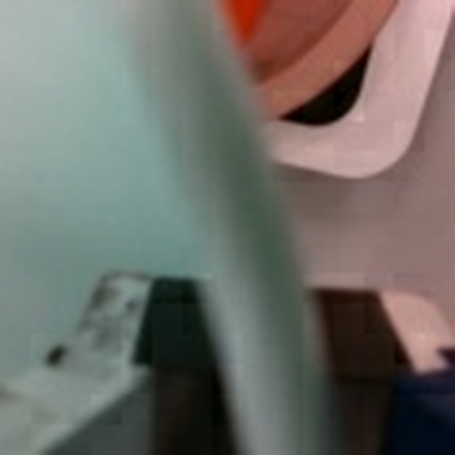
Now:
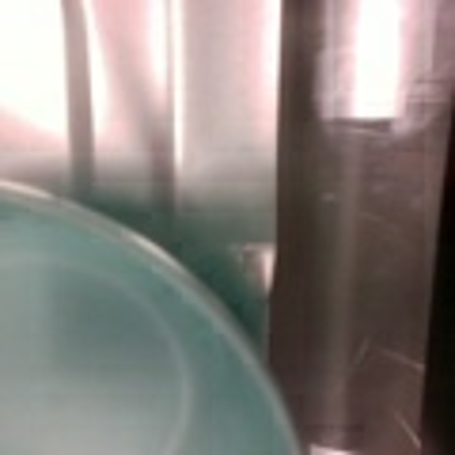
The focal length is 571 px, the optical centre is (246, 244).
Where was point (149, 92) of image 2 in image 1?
out of view
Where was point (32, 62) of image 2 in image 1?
out of view
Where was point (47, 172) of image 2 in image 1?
out of view
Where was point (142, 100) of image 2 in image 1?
out of view
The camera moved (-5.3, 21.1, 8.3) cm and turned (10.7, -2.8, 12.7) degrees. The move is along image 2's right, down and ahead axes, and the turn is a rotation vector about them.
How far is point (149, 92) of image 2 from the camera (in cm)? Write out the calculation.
In image 1: out of view, so can't triangulate
Depth by eye ~ 13.3 cm
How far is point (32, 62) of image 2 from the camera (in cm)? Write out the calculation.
In image 1: out of view, so can't triangulate
Depth by eye ~ 13.3 cm
